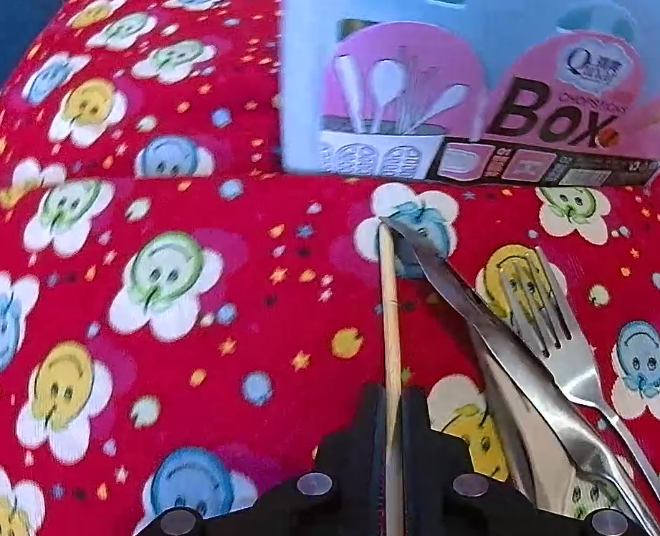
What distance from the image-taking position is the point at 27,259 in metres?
0.145

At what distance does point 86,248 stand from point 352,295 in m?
0.101

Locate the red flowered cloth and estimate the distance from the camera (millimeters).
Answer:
[121, 294], 139 millimeters

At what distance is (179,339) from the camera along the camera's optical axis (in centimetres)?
13.3

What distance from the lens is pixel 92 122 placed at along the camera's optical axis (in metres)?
0.181

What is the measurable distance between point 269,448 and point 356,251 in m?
0.069

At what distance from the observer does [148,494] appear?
11.0cm

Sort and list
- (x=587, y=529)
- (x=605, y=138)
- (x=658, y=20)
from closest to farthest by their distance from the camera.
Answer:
(x=587, y=529) → (x=658, y=20) → (x=605, y=138)

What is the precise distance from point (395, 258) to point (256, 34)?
0.499 ft

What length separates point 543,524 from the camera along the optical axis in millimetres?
62

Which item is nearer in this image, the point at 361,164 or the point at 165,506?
the point at 165,506

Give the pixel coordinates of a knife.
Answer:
(479, 309)

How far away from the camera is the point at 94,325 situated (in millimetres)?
134

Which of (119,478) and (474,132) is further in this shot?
(474,132)

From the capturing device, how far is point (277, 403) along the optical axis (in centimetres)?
12.5

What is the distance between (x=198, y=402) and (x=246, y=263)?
1.88 inches

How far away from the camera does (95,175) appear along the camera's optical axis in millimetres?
179

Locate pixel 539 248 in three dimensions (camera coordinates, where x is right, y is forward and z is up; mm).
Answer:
(77, 151, 8)

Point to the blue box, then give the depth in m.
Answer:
(479, 29), 0.109 m

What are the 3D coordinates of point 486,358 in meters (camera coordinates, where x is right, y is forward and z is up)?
(0.048, 0.128, -0.028)
